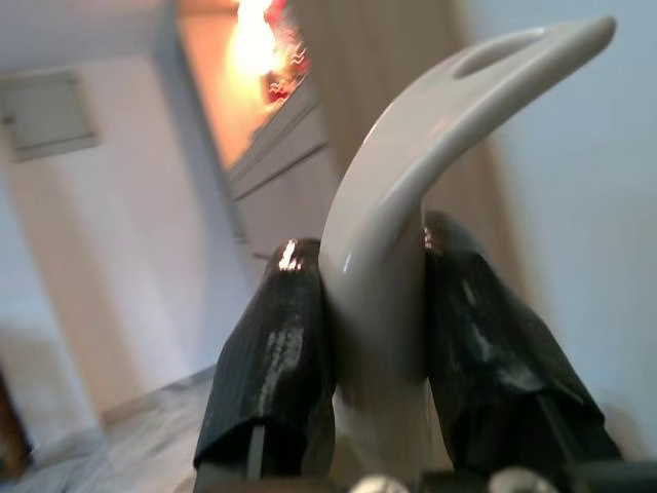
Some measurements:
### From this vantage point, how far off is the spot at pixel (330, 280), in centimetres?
7.5 centimetres from the camera.

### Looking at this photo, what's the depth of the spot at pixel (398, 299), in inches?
2.7 inches, roughly.

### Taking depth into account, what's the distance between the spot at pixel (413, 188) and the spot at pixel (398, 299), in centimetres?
Around 1.9 centimetres.

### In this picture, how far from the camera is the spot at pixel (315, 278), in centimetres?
Somewhere near 7.7 centimetres.

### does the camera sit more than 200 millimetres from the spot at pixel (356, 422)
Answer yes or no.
No

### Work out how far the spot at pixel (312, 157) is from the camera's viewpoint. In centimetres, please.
About 101.9 centimetres from the camera.

